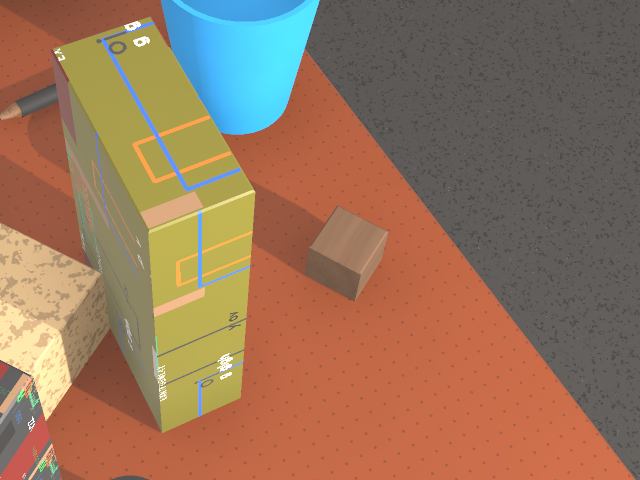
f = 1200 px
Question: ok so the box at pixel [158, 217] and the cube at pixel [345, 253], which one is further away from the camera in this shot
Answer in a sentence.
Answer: Of the pair the box at pixel [158, 217] and the cube at pixel [345, 253], the one farther out is the cube.

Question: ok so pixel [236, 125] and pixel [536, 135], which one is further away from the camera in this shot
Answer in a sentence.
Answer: Of the pair pixel [236, 125] and pixel [536, 135], the one farther out is pixel [536, 135].

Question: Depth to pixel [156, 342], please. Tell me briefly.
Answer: Measured from the camera, pixel [156, 342] is 49.0 cm away.

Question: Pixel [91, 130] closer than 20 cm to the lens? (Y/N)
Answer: N

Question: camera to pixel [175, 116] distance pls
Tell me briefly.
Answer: Pixel [175, 116] is at a depth of 44.4 cm.

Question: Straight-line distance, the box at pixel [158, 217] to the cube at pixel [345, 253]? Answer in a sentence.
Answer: Measured in 3D, the distance from the box at pixel [158, 217] to the cube at pixel [345, 253] is 19.2 cm.

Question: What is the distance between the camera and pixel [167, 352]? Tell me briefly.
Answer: Pixel [167, 352] sits 50.2 cm from the camera.

